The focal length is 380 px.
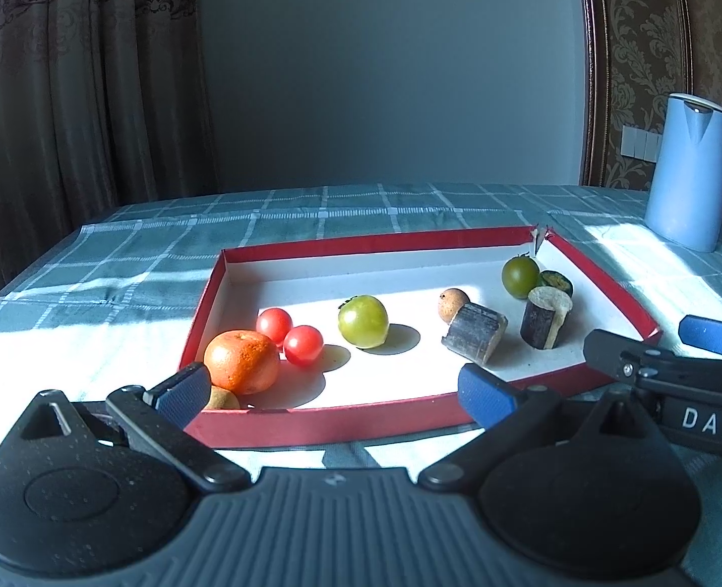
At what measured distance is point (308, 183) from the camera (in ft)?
3.99

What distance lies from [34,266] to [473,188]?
2.326ft

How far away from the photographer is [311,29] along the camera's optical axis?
950 mm

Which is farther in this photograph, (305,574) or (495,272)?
(495,272)

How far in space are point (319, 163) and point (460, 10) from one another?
0.68 m

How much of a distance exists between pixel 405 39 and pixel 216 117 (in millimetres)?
693

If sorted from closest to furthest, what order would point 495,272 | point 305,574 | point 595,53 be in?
1. point 305,574
2. point 495,272
3. point 595,53

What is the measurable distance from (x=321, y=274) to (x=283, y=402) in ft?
0.49

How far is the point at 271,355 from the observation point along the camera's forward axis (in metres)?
0.21

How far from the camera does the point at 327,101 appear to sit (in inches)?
41.93

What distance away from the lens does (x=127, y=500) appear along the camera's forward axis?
1.83 inches

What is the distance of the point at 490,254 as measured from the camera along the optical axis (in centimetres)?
35.7

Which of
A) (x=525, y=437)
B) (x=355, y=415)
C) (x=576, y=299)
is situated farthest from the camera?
(x=576, y=299)

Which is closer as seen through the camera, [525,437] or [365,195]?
[525,437]

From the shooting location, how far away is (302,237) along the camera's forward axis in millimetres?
423

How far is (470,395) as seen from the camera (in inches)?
4.91

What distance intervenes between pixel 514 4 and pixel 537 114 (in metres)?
0.35

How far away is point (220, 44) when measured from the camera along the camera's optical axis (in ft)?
3.28

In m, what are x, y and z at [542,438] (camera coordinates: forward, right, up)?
(0.078, 0.044, -0.035)

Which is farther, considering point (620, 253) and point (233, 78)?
point (233, 78)

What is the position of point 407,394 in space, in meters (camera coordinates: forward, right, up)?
(0.219, 0.028, -0.060)

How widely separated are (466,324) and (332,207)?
0.31 m

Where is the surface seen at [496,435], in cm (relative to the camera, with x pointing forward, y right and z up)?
(7.4, 3.0, -3.1)
